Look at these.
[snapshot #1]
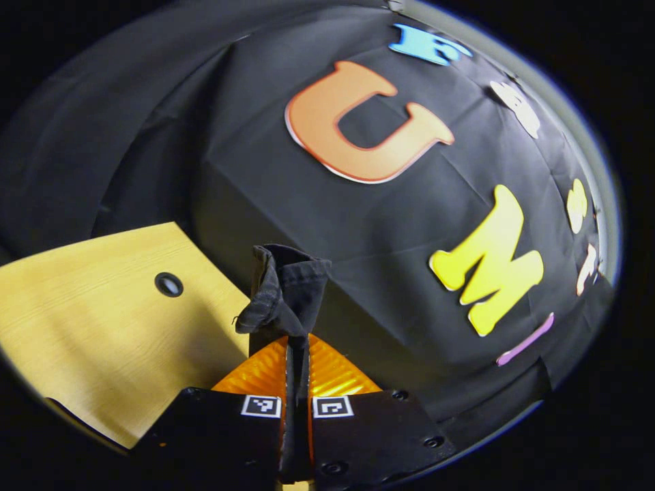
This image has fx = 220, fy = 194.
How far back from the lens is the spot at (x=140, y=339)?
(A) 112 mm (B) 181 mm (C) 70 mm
B
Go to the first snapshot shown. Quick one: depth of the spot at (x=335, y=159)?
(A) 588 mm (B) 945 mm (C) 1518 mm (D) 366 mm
D
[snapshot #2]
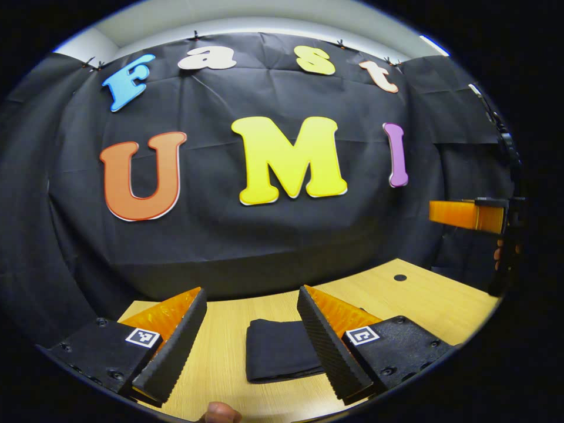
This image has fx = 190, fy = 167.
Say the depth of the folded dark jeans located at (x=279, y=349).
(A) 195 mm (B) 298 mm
B
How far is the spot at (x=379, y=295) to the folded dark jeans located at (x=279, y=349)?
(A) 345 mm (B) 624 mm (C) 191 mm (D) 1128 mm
A
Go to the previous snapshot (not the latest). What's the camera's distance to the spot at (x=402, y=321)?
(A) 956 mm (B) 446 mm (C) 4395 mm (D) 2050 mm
B
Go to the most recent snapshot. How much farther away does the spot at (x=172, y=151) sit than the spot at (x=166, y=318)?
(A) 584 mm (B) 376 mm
B
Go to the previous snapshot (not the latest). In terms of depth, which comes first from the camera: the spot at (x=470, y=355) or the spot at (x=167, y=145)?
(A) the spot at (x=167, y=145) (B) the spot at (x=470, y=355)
A
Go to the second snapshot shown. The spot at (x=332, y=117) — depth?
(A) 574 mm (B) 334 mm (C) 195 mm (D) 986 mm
A
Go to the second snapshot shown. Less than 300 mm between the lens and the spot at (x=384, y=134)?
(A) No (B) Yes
A
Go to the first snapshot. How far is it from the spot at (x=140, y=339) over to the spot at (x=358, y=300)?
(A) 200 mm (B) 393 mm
B
